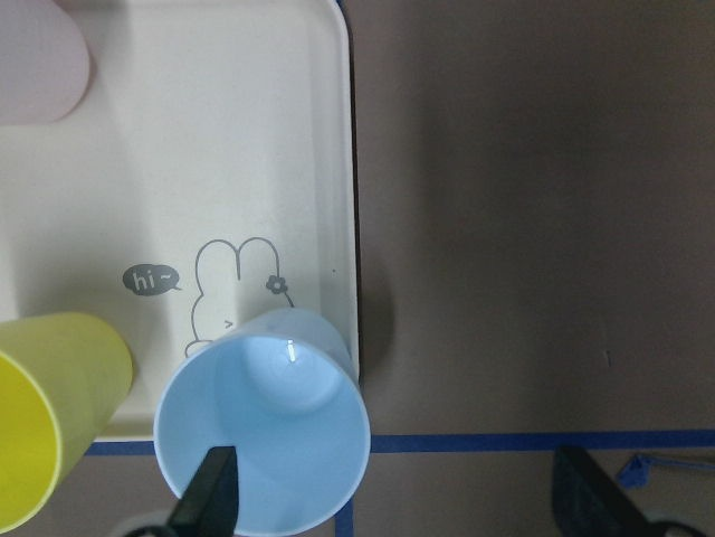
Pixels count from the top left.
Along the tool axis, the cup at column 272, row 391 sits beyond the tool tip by 11 centimeters.
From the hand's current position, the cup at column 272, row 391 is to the left.
